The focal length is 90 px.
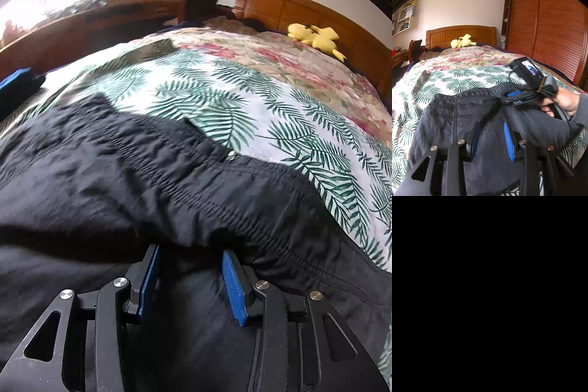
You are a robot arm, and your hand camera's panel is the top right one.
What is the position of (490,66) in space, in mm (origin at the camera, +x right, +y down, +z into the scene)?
(0, -249, 695)

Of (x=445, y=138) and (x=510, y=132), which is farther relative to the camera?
(x=445, y=138)

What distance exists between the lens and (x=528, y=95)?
0.202 meters

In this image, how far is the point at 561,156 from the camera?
47 millimetres

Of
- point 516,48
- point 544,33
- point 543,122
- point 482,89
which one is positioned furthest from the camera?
point 516,48

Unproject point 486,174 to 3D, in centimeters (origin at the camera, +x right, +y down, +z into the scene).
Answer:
(-0.6, 12.0, 10.9)

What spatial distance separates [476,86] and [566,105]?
0.364 metres

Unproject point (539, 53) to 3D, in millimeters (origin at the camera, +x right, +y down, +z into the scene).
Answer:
(601, -559, 924)

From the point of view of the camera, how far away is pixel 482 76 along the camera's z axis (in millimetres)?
524

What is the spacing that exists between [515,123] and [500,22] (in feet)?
7.331

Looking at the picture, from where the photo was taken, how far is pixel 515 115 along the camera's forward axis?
0.224 metres

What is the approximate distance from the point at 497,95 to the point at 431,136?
226 mm

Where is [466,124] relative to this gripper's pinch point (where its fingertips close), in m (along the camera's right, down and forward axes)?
(-0.055, 0.019, 0.062)

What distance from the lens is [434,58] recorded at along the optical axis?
0.999m

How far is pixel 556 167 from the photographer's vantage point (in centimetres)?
3.8

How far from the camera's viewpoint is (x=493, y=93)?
1.018 ft

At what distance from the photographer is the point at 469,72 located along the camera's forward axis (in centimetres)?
57.8

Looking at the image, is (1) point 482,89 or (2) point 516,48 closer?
(1) point 482,89

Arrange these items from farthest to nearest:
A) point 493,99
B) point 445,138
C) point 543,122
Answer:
1. point 493,99
2. point 543,122
3. point 445,138

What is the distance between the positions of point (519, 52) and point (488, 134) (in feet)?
4.692

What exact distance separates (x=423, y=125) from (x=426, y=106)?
0.484 ft

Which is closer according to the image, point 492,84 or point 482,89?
point 482,89

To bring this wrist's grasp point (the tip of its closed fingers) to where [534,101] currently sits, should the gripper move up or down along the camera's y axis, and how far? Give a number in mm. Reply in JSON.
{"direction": "up", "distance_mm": 31}

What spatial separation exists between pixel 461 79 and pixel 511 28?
1517 mm

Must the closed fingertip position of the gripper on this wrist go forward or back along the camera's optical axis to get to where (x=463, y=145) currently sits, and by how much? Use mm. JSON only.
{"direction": "back", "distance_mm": 59}

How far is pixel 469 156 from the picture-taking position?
0.207 ft

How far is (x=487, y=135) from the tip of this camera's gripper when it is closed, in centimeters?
5.7
